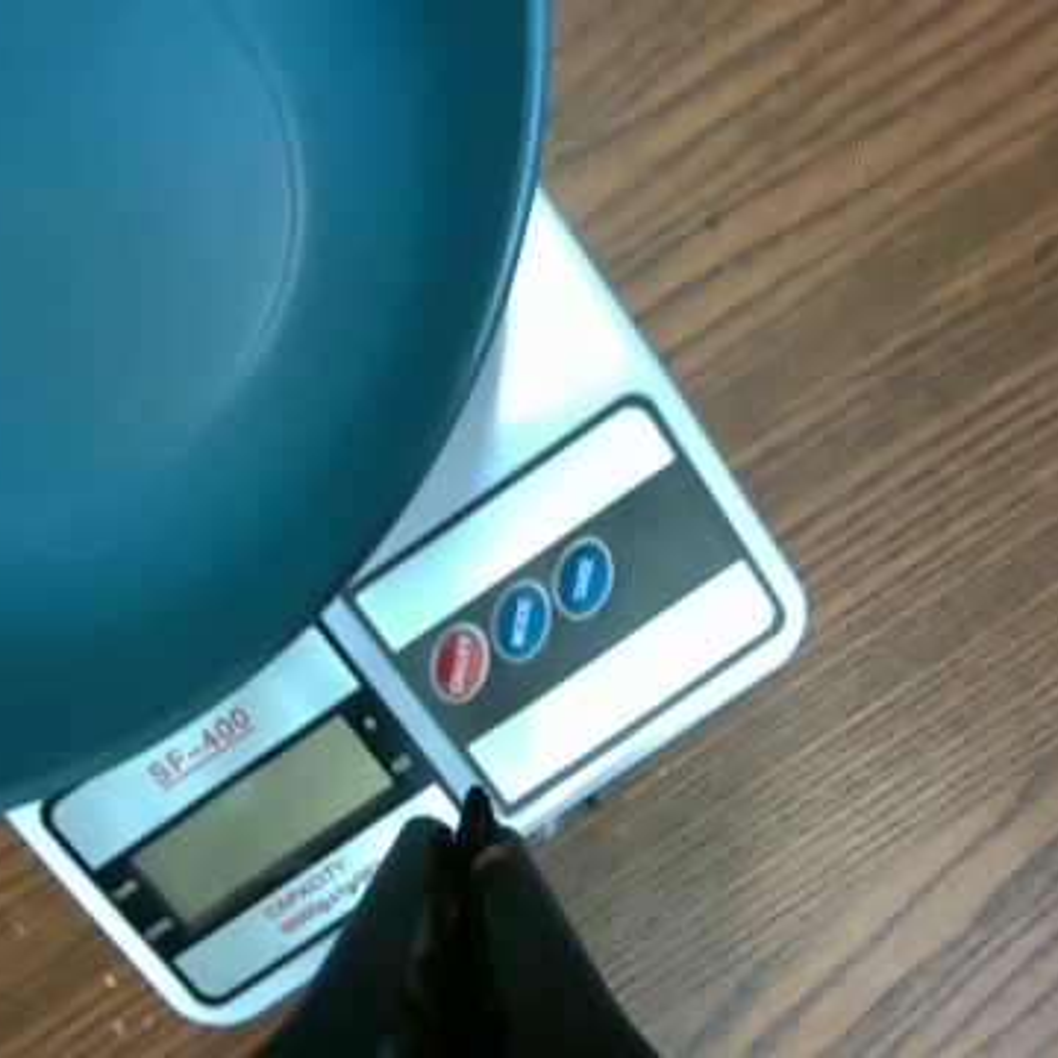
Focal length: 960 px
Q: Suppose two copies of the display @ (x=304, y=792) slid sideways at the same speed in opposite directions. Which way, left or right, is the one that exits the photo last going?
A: Right.
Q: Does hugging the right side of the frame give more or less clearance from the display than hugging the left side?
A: More.
